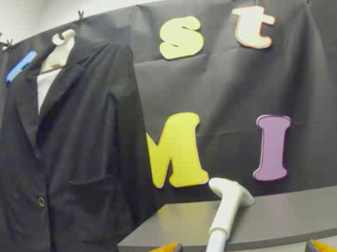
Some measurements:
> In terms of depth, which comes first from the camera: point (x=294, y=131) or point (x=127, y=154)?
point (x=127, y=154)
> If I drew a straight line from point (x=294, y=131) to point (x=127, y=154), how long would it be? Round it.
79 cm
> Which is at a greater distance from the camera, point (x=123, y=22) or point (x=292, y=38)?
point (x=123, y=22)
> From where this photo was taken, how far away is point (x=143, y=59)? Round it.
122 cm
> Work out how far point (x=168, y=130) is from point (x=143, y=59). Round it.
46 cm
